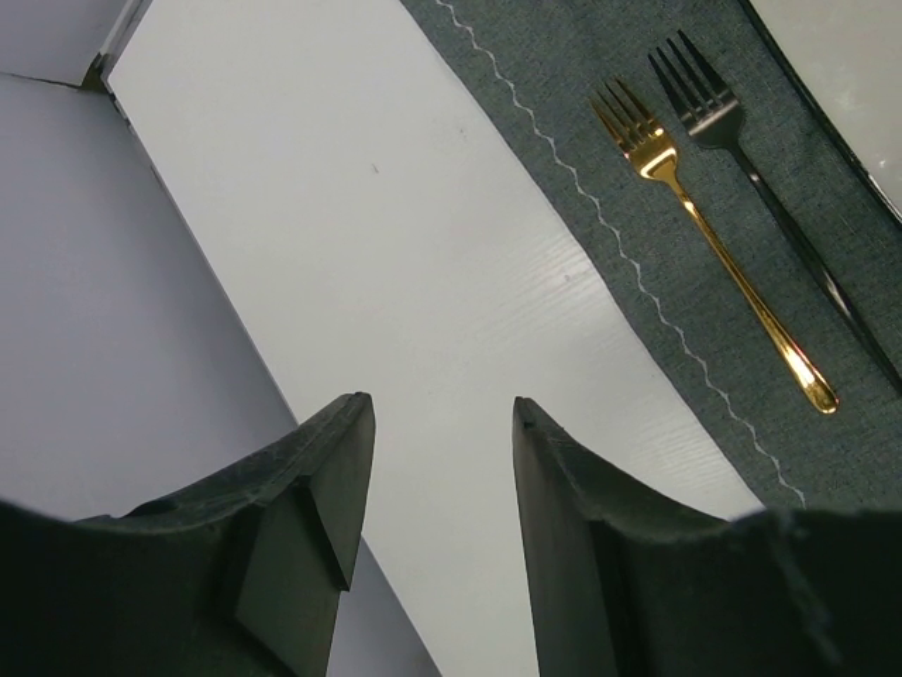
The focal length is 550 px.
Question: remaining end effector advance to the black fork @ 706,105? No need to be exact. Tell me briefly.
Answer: I'd say 194 mm.

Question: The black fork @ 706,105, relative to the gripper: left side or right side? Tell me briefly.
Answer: It's right for the black fork @ 706,105.

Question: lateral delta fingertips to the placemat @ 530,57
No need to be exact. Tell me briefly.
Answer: Looks like 44 mm to the right.

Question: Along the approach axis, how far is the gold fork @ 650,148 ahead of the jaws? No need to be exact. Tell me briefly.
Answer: I'd say 193 mm.

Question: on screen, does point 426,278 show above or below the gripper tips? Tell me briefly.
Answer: In the image, point 426,278 is above the gripper tips.

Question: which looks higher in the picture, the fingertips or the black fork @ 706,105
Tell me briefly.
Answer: In the picture, the black fork @ 706,105 appears higher than the fingertips.

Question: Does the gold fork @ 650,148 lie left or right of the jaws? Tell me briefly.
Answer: Right, I think.

